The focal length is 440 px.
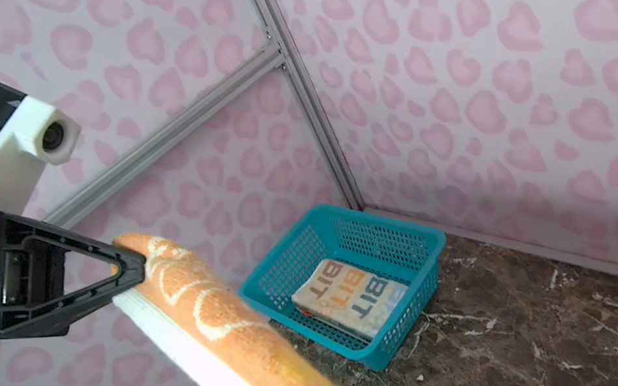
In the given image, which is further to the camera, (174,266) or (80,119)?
(80,119)

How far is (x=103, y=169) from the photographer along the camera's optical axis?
76.8cm

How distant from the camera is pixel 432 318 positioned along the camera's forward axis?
729 millimetres

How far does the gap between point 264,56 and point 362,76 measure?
0.194 m

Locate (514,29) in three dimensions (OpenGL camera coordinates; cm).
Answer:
(27.8, 20.5, -58.2)

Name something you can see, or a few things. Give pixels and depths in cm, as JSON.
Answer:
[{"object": "cream towel", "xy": [355, 294], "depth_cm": 82.3}]

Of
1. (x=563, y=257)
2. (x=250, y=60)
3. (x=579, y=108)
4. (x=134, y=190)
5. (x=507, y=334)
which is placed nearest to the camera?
(x=579, y=108)

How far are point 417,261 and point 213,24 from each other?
0.543 metres

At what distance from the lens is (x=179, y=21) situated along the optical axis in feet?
2.670

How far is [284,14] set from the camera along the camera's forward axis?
35.32 inches

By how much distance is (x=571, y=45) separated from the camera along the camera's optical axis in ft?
1.766

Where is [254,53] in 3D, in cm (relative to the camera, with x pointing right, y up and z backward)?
(-9.7, 24.7, -90.1)

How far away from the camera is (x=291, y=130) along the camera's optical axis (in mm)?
979

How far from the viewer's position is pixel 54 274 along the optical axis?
0.296 m

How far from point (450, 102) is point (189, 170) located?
19.02 inches

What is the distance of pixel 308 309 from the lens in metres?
0.855

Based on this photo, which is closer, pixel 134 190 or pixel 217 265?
pixel 134 190

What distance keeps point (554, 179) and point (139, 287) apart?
63.0 cm
